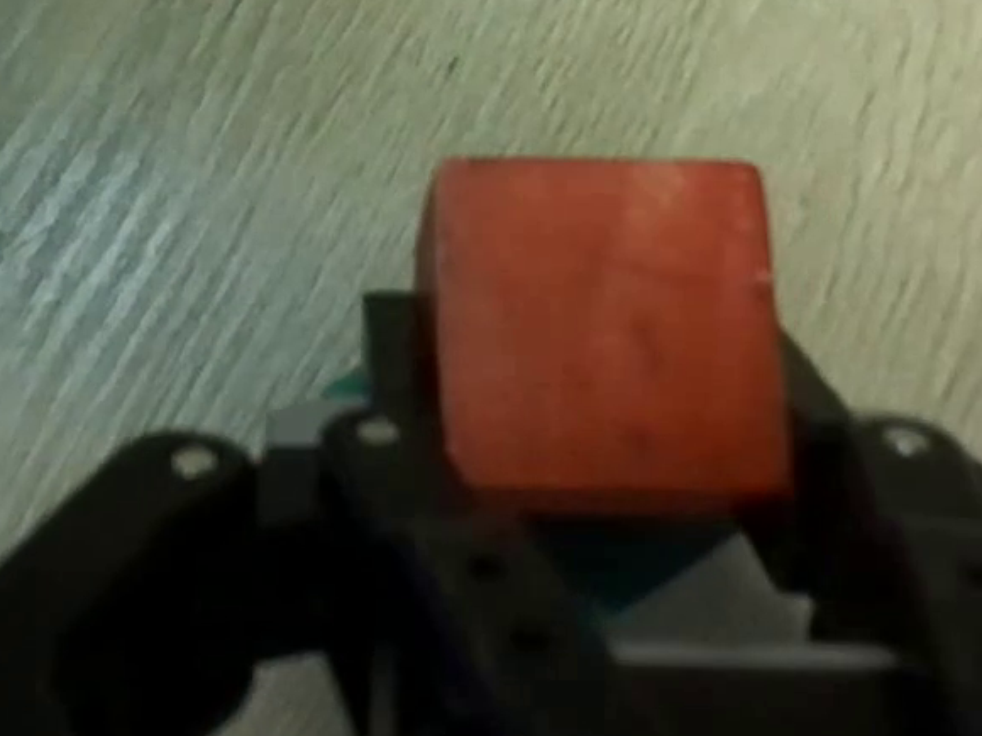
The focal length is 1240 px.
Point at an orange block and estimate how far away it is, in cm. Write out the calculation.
Position in the image: (596, 258)
Edges: (604, 161), (604, 515)
Size in pixels = 515 − 161 = 354 px
Actual size ≈ 4.3 cm
Distance = focal length × actual size / size in pixels = 1240 × 4.3 / 354 = 15.1 cm
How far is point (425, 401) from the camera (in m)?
0.14
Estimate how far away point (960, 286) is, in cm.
25.6
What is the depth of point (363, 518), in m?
0.11
